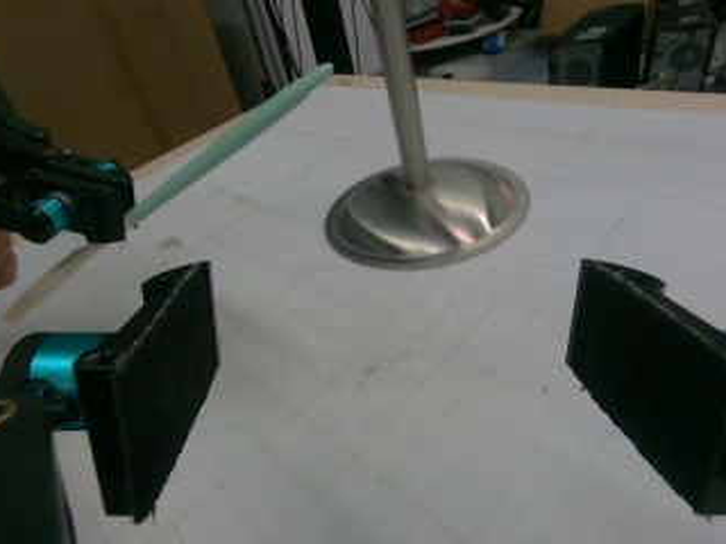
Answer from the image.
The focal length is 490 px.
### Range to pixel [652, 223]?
301 mm.

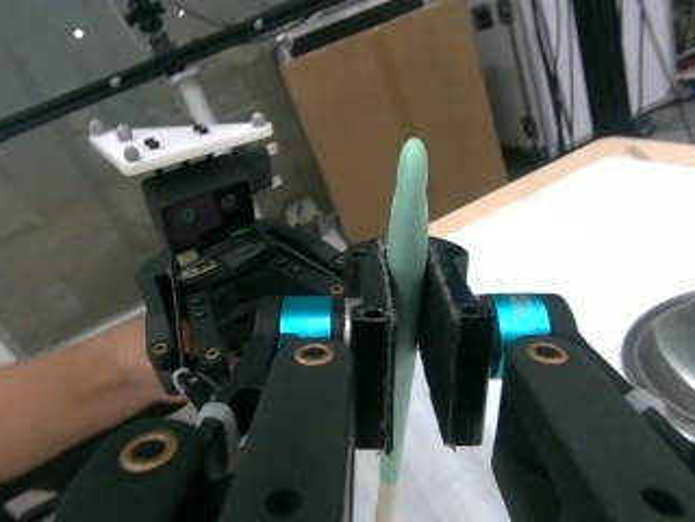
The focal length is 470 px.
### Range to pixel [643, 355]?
310 mm.

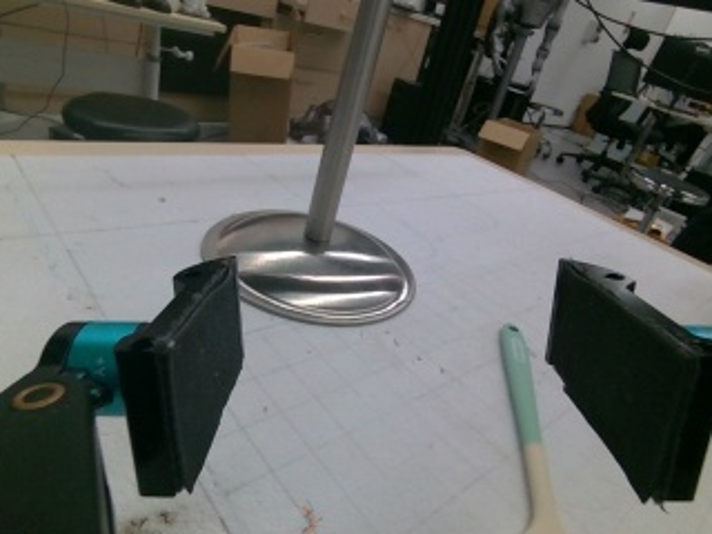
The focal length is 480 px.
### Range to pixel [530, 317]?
348 mm.

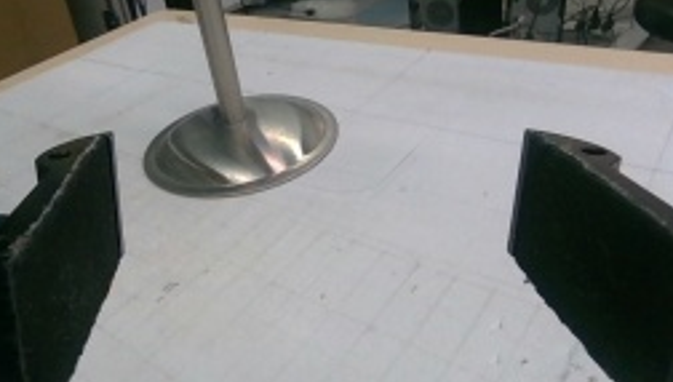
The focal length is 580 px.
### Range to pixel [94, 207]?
86 mm.

